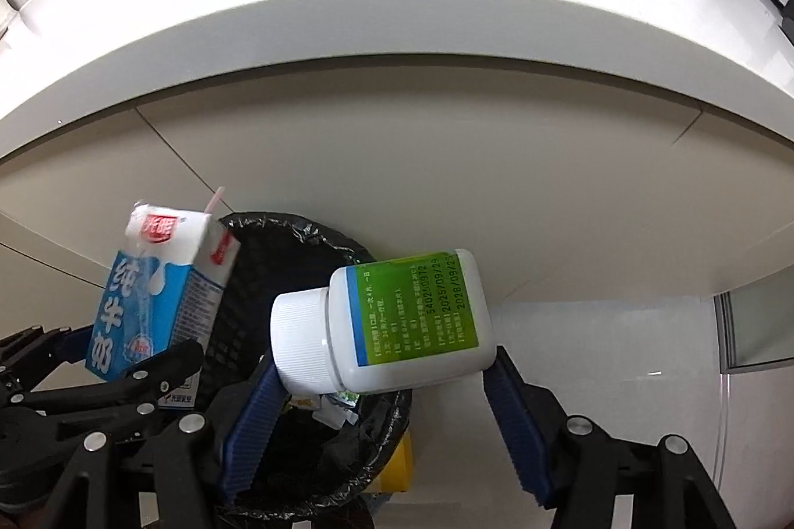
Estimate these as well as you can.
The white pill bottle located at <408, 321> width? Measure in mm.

38

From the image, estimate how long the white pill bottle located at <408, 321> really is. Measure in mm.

66

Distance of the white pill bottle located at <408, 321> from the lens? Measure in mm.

101

